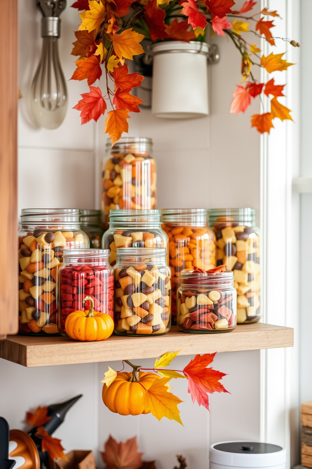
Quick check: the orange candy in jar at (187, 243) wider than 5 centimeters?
Yes

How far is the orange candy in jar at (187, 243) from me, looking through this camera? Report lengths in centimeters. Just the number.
122.7

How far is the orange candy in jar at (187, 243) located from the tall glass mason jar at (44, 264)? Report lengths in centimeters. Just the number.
23.4

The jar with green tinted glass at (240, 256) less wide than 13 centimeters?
Yes

